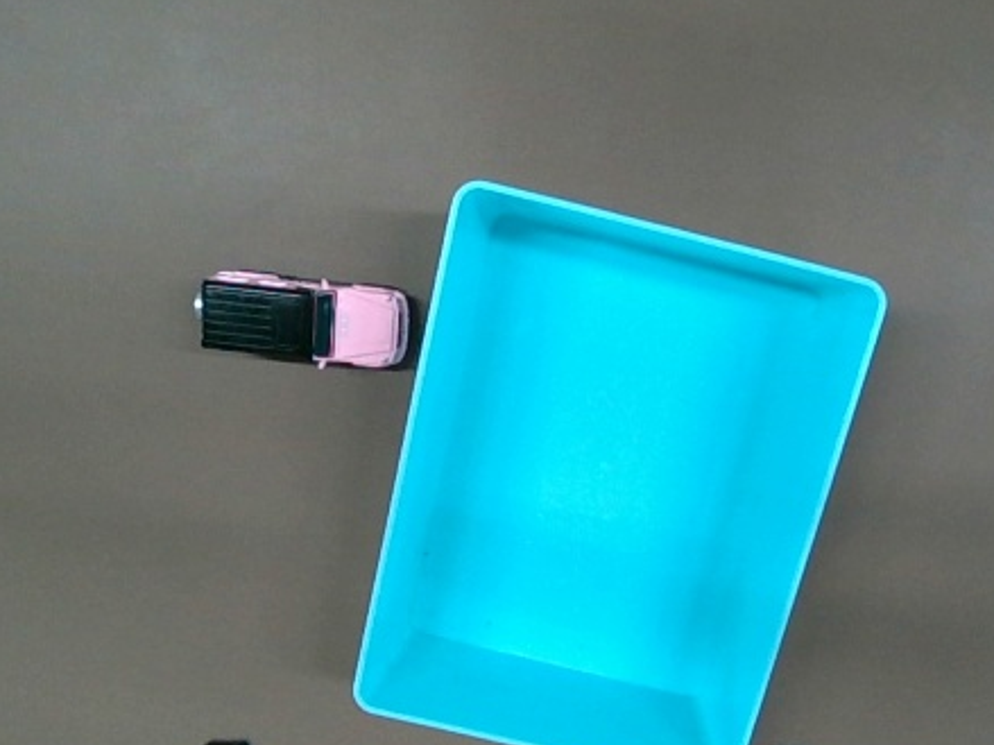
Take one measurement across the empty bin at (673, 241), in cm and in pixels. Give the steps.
Physical size ≈ 23.9 cm
Edge pixels: (402, 440), (813, 543)
Size in pixels = √((813 − 402)² + (543 − 440)²) = 424 px
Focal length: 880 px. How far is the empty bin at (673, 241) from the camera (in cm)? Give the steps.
Depth = focal length × physical size ÷ size in pixels = 880 × 23.9 ÷ 424 = 49.6 cm
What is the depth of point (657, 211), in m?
0.562
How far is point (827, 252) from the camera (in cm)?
56.3
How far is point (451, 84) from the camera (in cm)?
55.1
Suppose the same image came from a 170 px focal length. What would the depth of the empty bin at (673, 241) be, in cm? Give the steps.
Depth = focal length × physical size ÷ size in pixels = 170 × 23.9 ÷ 424 = 9.6 cm
